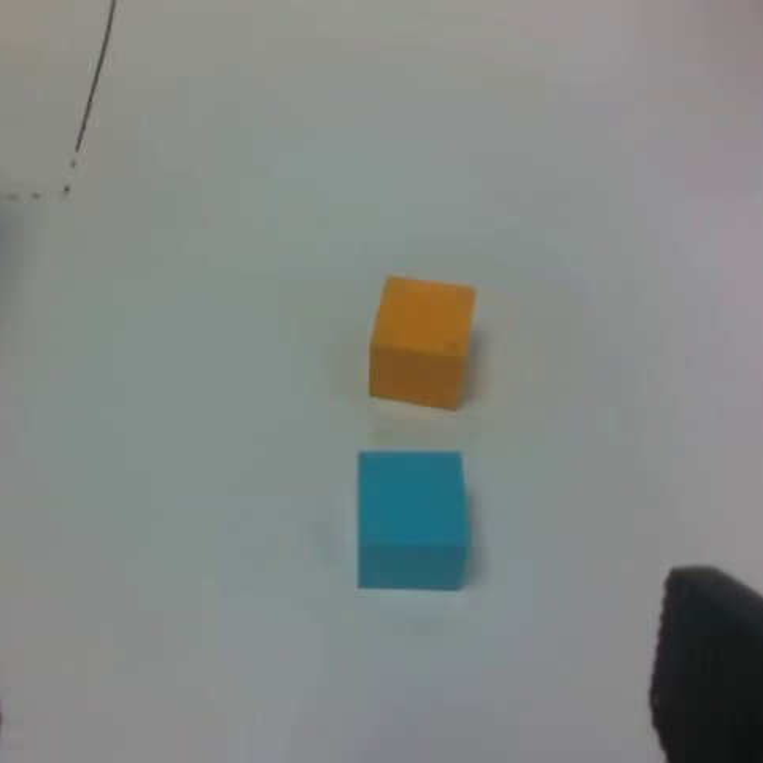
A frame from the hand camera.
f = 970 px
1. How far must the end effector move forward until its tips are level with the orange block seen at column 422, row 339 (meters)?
0.287
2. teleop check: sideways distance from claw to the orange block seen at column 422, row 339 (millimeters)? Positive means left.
-66
